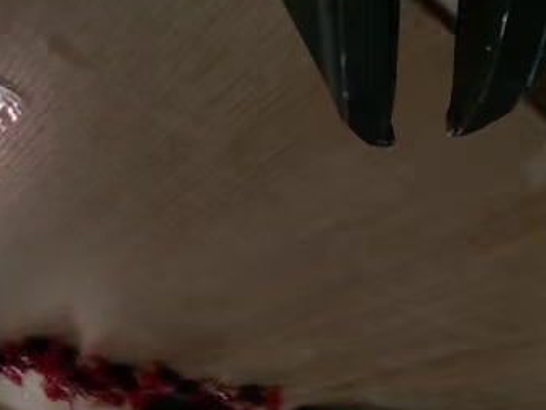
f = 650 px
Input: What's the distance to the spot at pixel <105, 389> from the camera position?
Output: 50.7 cm
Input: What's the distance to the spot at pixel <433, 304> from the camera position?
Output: 32.0 cm
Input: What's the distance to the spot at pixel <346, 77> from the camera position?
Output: 8.3 cm
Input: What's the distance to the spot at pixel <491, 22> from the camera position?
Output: 7.5 cm
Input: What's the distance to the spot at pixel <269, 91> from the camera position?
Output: 19.1 cm
